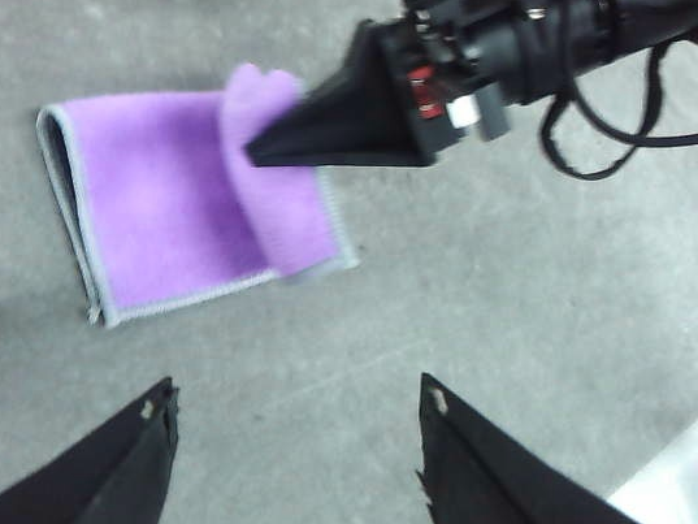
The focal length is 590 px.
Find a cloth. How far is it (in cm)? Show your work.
Location: (159, 209)
Opposite edges: (170, 93), (221, 295)
Size in pixels = sqrt((221 - 170)^2 + (295 - 93)^2) = 208 px
Physical size: about 11.5 cm
Distance = focal length * physical size / size in pixels = 590 * 11.5 / 208 = 32.6 cm
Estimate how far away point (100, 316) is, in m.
0.288
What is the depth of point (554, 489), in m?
0.084
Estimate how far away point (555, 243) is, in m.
0.482
